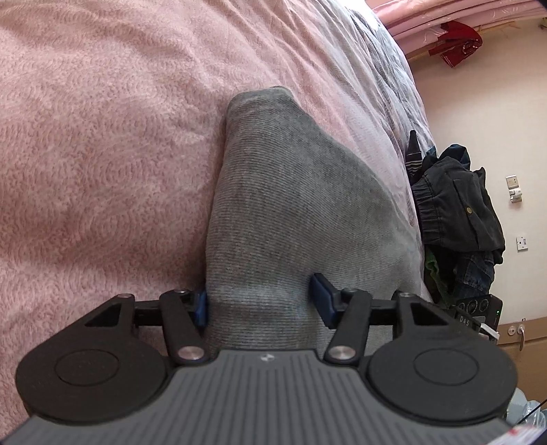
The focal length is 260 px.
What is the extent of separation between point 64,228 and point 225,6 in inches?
10.14

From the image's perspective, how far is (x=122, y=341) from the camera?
0.059m

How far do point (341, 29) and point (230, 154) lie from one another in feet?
1.637

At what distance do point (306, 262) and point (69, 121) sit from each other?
14.0cm

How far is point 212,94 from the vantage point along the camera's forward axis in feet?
0.490

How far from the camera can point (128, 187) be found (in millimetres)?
105

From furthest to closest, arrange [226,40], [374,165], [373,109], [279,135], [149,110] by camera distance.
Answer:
[373,109]
[374,165]
[226,40]
[279,135]
[149,110]

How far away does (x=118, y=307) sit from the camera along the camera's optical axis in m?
0.080

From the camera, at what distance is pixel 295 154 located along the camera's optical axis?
0.145 metres

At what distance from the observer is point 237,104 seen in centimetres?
14.6

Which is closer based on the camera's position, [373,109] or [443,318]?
[443,318]

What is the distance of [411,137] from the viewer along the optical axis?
0.537 metres

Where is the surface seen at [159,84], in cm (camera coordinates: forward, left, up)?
(12.4, 6.6, 8.0)

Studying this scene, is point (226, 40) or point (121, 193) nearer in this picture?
point (121, 193)

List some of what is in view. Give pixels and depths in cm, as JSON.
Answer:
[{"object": "grey knitted garment", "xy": [274, 205], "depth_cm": 12.9}, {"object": "pink fleece blanket", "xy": [102, 153], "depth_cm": 9.6}]

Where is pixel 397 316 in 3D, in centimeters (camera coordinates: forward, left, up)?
(7.9, -4.3, -3.3)

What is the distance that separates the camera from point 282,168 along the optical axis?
0.449 feet

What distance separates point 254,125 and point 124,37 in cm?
10.7
